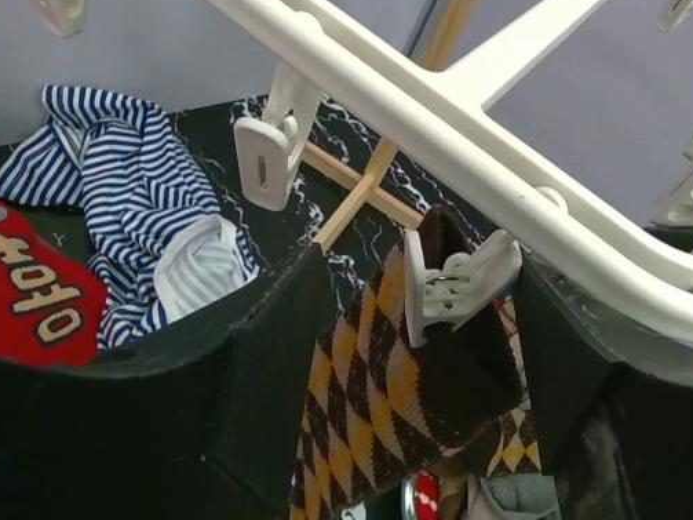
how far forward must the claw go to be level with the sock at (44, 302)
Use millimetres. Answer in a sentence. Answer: Projected onto the approach axis, the distance from the fingertips to the sock at (44, 302) comes to 111mm.
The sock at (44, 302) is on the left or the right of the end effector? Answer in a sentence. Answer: Compared with the jaws, the sock at (44, 302) is off to the left.
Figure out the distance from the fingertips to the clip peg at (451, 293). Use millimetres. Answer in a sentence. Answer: From the end effector fingertips to the clip peg at (451, 293) it is 12mm.
